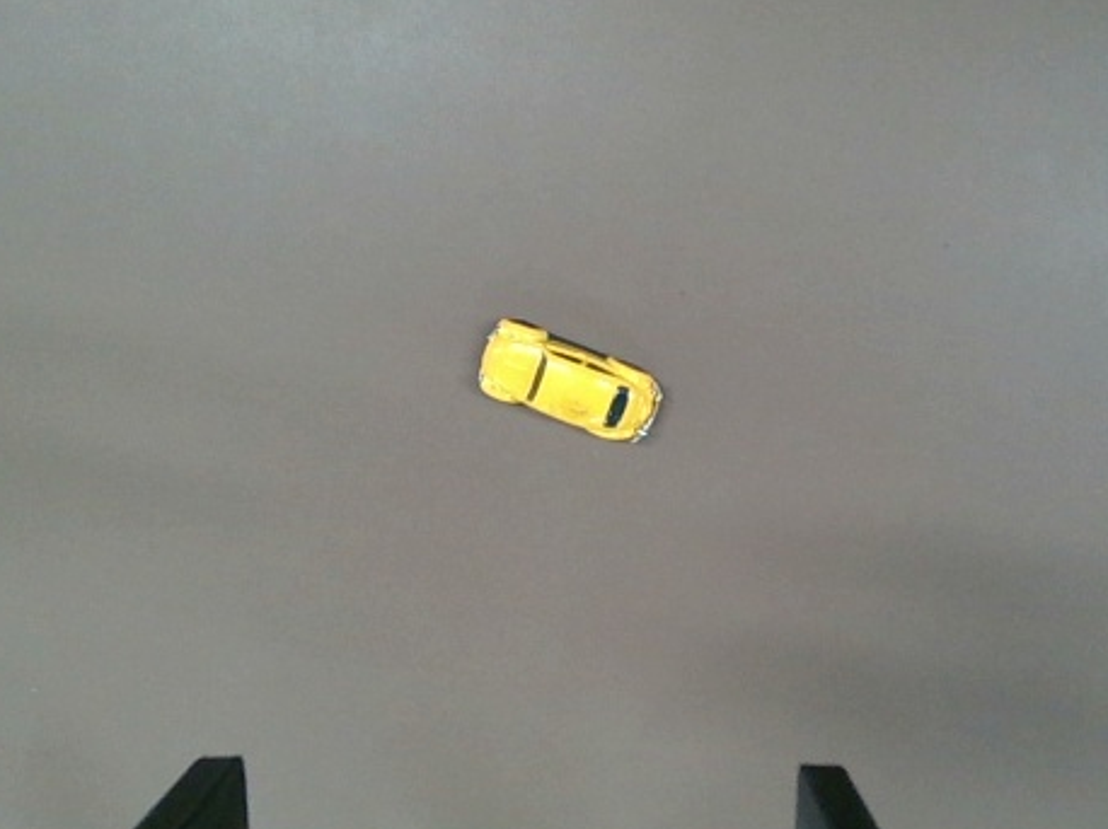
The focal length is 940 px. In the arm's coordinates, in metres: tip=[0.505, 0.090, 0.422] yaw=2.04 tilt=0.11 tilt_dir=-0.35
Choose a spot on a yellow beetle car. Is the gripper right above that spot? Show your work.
Yellow beetle car: at (567, 380)
Spot straight below the gripper: (622, 414)
Offset right in the picture ≈ -0.031 m
Offset up in the picture ≈ 0.020 m
Picture right, in the arm's axes = (cos(yaw), sin(yaw)) = (cos(2.04), sin(2.04)) = (-0.452, 0.892)
Picture up, in the arm's axes = (-sin(yaw), cos(yaw)) = (-0.892, -0.452)
Move = offset right * picture right + offset up * picture up = -0.031 * (-0.452, 0.892) + 0.020 * (-0.892, -0.452) = (-0.004, -0.037) m
New position = tip + move = (0.505, 0.090) + (-0.004, -0.037) = (0.501, 0.053) m
Length of the move = sqrt((-0.004)^2 + (-0.037)^2) = 0.037 m
Lined up (within 0.02 m)? 0.037 >= 0.02, so no
